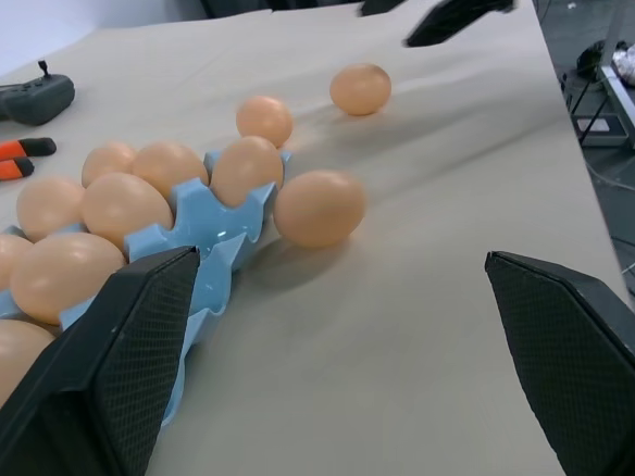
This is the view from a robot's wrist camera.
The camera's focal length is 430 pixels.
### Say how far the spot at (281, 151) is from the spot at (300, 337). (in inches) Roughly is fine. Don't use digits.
seven inches

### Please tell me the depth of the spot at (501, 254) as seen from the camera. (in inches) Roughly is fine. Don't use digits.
four inches

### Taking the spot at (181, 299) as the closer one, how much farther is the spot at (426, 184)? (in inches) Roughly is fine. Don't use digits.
eight inches

